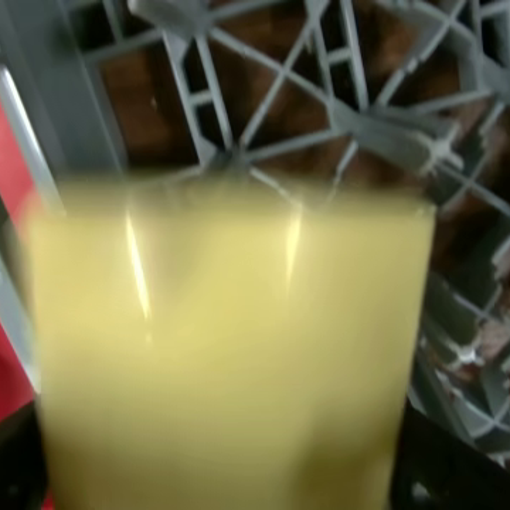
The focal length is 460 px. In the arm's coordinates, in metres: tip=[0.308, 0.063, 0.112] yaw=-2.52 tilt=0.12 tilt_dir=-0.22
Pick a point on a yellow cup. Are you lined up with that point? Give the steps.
Yellow cup: at (227, 305)
Where the gripper would land: (241, 243)
Gap right in the picture ~ 0.003 m
Gap up in the picture ~ 0.036 m (measured in the arm's xy plane; from this camera angle, the point appears below the landing spot)
Picture right, in the arm's axes = (cos(yaw), sin(yaw)) = (cos(-2.52), sin(-2.52)) = (-0.813, -0.582)
Picture up, in the arm's axes = (-sin(yaw), cos(yaw)) = (0.582, -0.813)
Move = gap right * picture right + gap up * picture up = 0.003 * (-0.813, -0.582) + 0.036 * (0.582, -0.813) = (0.019, -0.031) m
New position = tip + move = (0.308, 0.063) + (0.019, -0.031) = (0.327, 0.032) m
Length of the move = sqrt(0.019**2 + (-0.031)**2) = 0.036 m
Lined up (within 0.02 m)? 0.036 >= 0.02, so no
